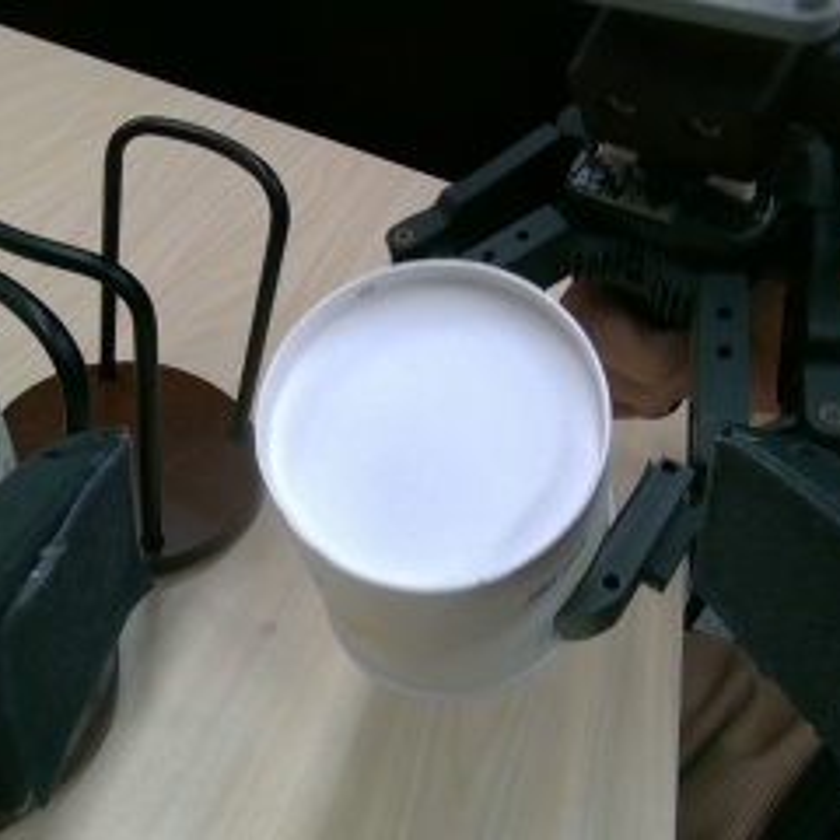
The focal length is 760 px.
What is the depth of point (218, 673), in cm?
25.5
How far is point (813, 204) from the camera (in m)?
0.170
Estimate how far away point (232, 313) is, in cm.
39.7
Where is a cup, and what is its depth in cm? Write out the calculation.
Location: (435, 393)
Edges: (303, 540), (608, 399)
Size in pixels = √((608 − 303)² + (540 − 399)²) = 336 px
Real size ≈ 4.8 cm
Distance = focal length × real size / size in pixels = 760 × 4.8 / 336 = 10.9 cm
